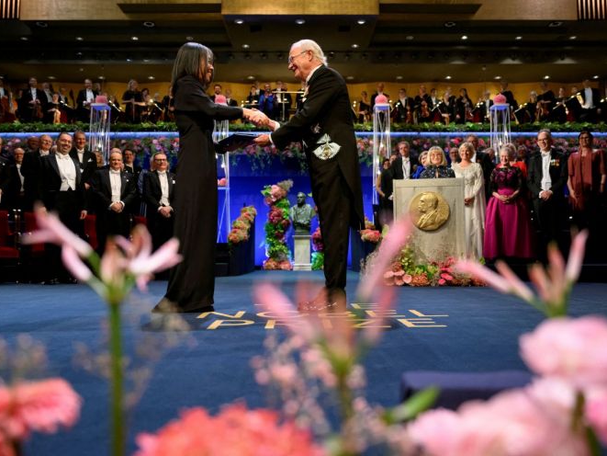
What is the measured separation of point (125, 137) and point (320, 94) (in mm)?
8724

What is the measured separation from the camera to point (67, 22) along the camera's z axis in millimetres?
12172

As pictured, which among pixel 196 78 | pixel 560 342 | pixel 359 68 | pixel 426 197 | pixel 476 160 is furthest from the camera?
pixel 359 68

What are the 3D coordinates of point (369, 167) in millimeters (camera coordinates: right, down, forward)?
(1359, -1238, 11953)

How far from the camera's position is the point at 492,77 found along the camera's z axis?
16364 mm

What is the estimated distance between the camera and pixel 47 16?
39.5ft

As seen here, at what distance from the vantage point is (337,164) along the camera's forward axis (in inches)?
128

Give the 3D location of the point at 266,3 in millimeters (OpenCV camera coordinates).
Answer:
(-729, -4448, 11464)

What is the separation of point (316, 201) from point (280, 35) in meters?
10.3

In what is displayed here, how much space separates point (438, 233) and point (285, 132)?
130 inches

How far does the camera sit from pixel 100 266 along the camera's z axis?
277mm

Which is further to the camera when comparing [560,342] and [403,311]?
[403,311]

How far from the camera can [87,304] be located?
13.1ft

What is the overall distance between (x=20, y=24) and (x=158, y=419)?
13619mm

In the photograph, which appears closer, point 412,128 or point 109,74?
point 412,128

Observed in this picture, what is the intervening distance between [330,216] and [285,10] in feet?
30.5

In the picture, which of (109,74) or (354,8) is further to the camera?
(109,74)

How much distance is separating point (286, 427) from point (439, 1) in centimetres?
1255

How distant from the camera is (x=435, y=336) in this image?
2.49 metres

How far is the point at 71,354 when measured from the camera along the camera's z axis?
213cm

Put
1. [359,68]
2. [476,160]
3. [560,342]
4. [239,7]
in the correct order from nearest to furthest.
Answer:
1. [560,342]
2. [476,160]
3. [239,7]
4. [359,68]

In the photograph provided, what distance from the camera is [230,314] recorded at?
329 cm

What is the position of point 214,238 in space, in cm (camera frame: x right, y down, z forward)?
(-51, 6, 333)
